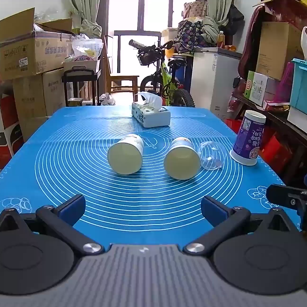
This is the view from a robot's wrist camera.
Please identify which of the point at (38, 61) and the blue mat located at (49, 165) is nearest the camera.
The blue mat located at (49, 165) is in front.

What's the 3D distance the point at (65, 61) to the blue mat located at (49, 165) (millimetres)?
~752 mm

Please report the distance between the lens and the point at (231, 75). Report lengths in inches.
53.2 in or so.

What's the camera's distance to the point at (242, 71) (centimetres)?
About 119.4 cm from the camera.

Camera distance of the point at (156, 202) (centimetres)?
28.3 cm from the camera.

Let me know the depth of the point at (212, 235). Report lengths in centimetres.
Looks like 7.0 cm.

